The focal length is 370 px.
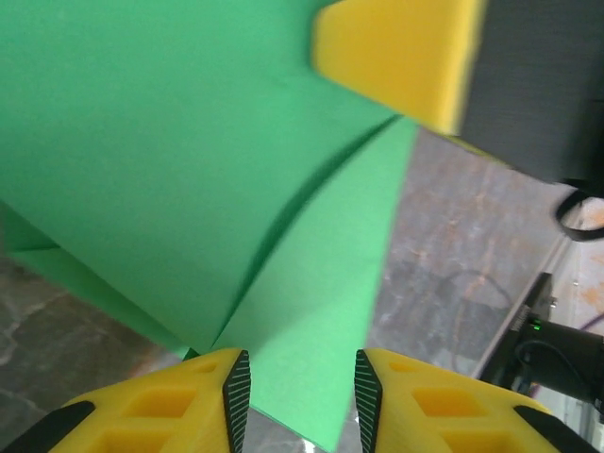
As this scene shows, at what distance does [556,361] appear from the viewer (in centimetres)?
33.0

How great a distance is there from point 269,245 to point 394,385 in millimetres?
50

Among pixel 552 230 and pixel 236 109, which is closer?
pixel 236 109

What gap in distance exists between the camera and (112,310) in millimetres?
86

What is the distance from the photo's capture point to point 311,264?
0.113 metres

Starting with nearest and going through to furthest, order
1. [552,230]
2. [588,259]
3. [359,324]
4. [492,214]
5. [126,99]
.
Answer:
[126,99] < [359,324] < [492,214] < [552,230] < [588,259]

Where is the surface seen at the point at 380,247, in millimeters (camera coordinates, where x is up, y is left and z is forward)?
(-7, -28, 124)

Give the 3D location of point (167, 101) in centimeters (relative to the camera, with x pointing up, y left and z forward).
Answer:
(2.8, 2.9, 8.2)

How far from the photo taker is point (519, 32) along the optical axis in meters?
0.075

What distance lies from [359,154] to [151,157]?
5.8 centimetres

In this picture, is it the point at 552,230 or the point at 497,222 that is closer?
the point at 497,222

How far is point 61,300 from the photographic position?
3.18 inches

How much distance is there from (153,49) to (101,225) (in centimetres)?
3.8

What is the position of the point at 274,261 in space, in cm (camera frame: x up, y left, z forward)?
(-1.0, 0.7, 10.6)

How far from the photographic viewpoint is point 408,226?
0.185 m

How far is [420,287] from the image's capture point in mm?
205

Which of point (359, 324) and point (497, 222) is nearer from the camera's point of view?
point (359, 324)

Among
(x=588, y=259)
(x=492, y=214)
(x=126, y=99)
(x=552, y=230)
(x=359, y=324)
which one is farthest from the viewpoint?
(x=588, y=259)

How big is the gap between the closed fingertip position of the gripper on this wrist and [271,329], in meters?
0.020

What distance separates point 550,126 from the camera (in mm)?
85

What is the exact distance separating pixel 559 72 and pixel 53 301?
4.75 inches

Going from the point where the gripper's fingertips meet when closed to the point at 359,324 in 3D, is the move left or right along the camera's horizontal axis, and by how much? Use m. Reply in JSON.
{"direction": "right", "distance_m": 0.021}

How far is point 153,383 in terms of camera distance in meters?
0.071

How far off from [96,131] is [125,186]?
1.2 cm

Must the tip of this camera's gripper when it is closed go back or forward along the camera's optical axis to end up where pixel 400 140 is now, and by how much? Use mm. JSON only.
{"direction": "forward", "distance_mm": 20}

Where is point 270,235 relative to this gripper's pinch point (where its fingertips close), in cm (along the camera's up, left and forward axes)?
(3.2, 0.9, 1.1)

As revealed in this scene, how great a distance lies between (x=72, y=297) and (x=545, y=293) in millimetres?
465
